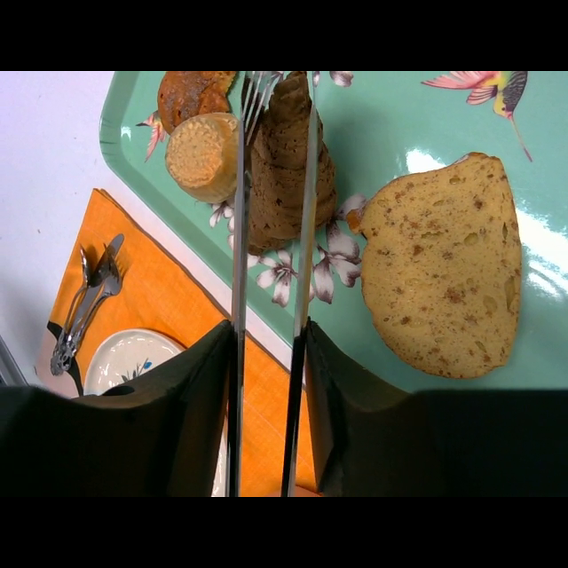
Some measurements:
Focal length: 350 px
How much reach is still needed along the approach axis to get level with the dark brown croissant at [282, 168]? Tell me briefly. 8.0 centimetres or so.
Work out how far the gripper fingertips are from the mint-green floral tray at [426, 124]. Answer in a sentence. It measures 15.2 centimetres.
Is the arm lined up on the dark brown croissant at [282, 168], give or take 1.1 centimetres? no
